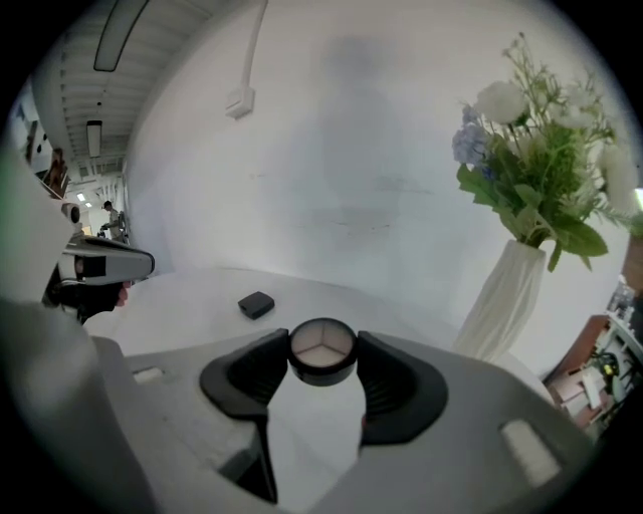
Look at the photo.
Input: For this photo, is the small round pot at 322,348 or point 336,308 closer to the camera?
Output: small round pot at 322,348
Input: Say which is nearer to the lens: point 240,135 or the small dark compact at 256,304.
Output: small dark compact at 256,304
Input: How far off is point 403,250 from whoever took this picture? Measure in cm. Number only.
Output: 33.9
